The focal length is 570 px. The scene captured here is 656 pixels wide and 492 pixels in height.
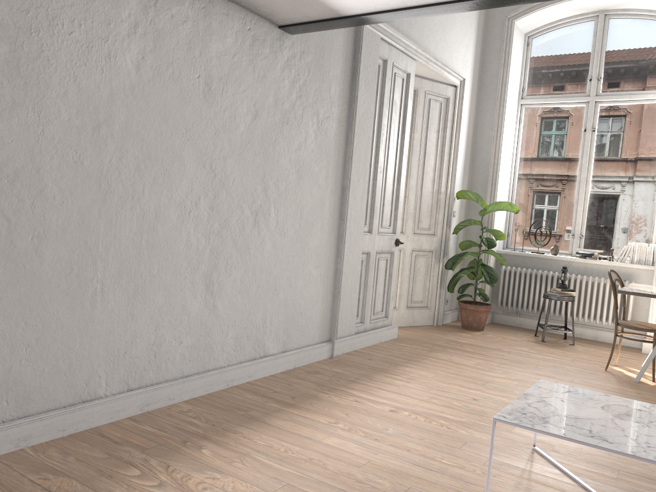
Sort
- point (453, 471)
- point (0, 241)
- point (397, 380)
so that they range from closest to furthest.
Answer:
point (0, 241) < point (453, 471) < point (397, 380)

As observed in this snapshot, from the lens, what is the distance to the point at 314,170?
4407 mm

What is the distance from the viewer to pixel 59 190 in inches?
107

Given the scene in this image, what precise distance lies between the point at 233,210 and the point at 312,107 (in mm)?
1136

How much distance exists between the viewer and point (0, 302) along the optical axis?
2.53 metres

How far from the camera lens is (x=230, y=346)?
3.83 m

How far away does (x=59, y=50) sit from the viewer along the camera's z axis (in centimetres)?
264

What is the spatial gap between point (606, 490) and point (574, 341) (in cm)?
404

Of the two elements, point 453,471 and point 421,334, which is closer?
point 453,471

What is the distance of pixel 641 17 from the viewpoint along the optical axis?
6604mm

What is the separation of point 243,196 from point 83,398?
1570 millimetres

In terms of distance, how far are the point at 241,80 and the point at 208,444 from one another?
2215 millimetres

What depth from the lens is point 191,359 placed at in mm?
3540

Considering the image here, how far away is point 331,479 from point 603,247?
5.49 metres

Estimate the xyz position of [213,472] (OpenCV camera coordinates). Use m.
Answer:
(-0.52, 1.01, 2.58)

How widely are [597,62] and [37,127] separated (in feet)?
21.2

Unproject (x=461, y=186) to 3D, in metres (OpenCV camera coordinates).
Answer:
(1.65, -0.80, 7.02)

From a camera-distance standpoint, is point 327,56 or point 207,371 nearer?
point 207,371

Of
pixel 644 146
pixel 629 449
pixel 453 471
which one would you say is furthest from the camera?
pixel 644 146

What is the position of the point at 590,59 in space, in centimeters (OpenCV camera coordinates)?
(320, -232, 690)

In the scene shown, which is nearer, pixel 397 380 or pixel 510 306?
pixel 397 380

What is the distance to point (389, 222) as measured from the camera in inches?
221

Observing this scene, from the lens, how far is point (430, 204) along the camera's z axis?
6582 mm
